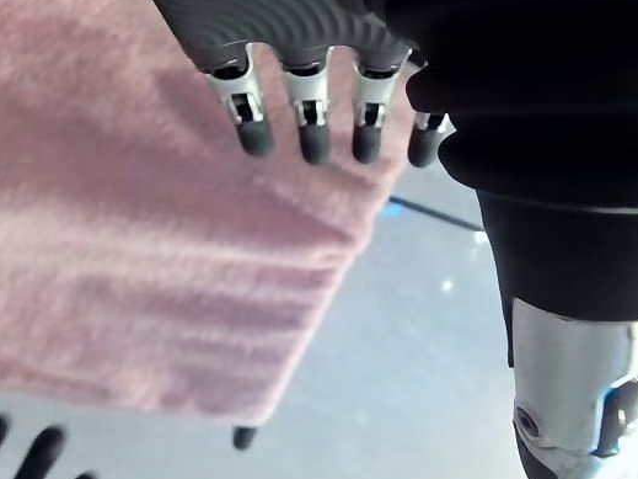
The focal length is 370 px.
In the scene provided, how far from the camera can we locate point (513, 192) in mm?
62

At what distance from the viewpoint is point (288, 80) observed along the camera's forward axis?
0.433 ft

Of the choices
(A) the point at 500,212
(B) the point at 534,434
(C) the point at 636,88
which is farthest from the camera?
(B) the point at 534,434

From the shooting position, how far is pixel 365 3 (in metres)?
0.065

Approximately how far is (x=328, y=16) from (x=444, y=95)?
0.035 m

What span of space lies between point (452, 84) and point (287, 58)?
0.059 metres

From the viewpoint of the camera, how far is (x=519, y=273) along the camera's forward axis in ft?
0.246

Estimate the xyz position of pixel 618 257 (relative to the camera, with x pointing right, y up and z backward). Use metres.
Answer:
(0.050, -0.003, -0.060)

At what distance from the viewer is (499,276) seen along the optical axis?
3.24 inches

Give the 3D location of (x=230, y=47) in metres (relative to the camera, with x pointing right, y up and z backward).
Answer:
(-0.023, 0.051, -0.099)

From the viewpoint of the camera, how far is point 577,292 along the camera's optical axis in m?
0.067

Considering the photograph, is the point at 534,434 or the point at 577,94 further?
the point at 534,434

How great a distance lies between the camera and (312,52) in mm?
100

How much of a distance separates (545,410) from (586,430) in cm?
1.0

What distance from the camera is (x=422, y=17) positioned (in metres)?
0.059

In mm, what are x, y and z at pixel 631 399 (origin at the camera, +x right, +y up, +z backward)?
(69, -35, -78)

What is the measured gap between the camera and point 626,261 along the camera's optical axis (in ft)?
0.195

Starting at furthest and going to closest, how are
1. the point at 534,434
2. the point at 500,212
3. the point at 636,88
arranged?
1. the point at 534,434
2. the point at 500,212
3. the point at 636,88

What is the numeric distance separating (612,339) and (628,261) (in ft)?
0.067

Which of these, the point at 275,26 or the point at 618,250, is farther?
the point at 275,26
